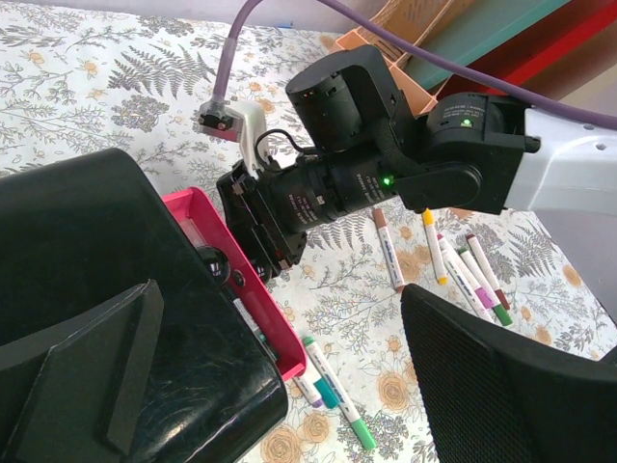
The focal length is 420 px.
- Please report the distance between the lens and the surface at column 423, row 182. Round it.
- about 30 cm
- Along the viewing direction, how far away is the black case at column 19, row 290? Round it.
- about 18 cm
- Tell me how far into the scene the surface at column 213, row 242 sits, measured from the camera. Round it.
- about 35 cm
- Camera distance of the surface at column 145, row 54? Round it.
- about 54 cm
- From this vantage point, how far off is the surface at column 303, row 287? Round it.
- about 47 cm
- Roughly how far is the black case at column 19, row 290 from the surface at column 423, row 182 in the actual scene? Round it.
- about 25 cm
